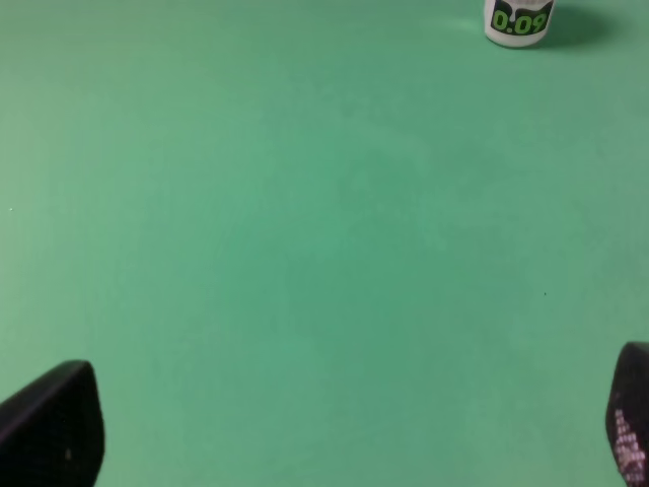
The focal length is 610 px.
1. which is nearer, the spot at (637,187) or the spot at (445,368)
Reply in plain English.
Weighing the spot at (637,187) against the spot at (445,368) for camera distance, the nearer is the spot at (445,368).
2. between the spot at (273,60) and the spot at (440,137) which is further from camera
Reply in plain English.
Depth comparison of the spot at (273,60) and the spot at (440,137): the farther is the spot at (273,60).
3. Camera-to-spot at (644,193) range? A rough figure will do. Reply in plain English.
From where the picture was taken, the spot at (644,193) is about 391 millimetres away.
